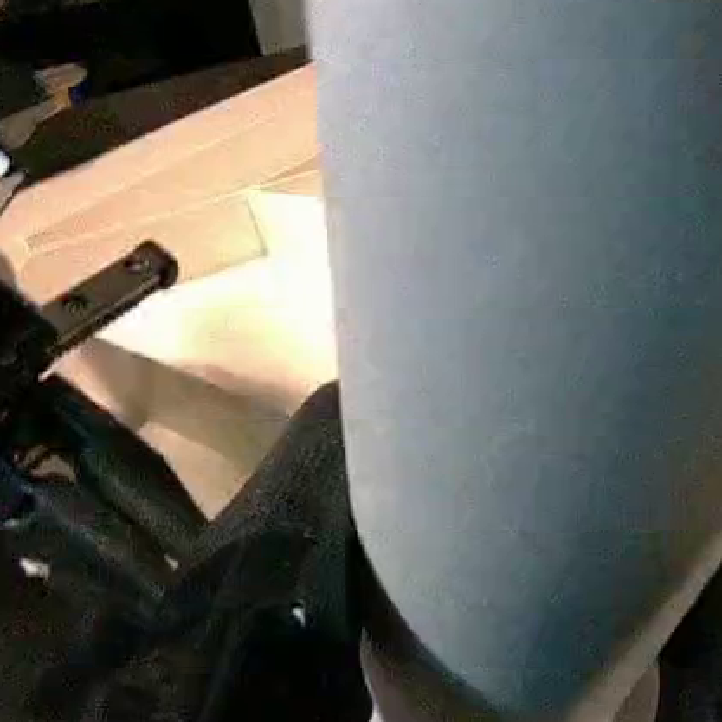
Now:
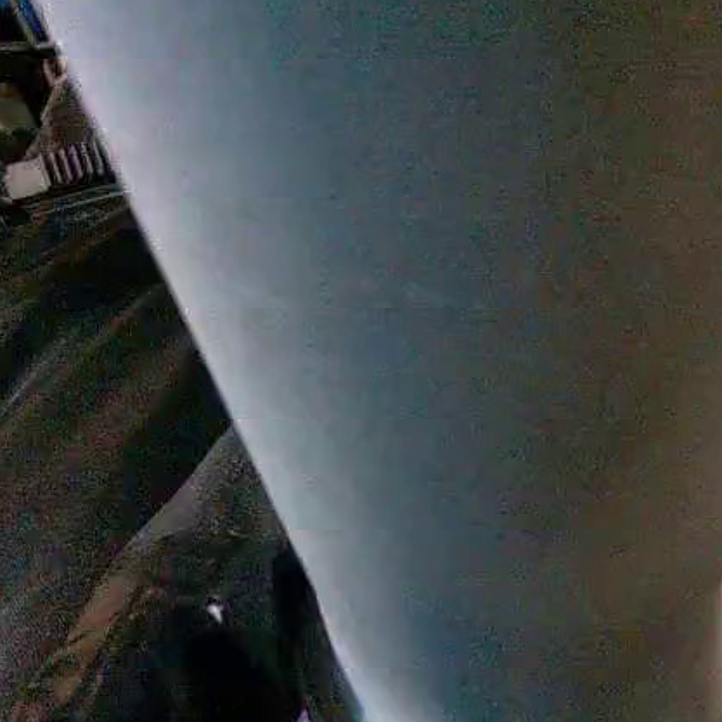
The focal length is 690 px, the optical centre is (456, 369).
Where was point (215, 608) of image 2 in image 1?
on the gripper
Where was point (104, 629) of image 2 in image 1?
on the gripper
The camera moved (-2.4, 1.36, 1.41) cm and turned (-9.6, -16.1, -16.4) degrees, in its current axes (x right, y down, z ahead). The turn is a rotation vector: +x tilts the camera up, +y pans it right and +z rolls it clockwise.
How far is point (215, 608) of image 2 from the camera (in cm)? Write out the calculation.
Same point in image 1: it moves with the camera, so can't triangulate
Estimated depth ~ 6.6 cm
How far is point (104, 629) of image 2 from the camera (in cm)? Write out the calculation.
Same point in image 1: it moves with the camera, so can't triangulate
Estimated depth ~ 6.2 cm
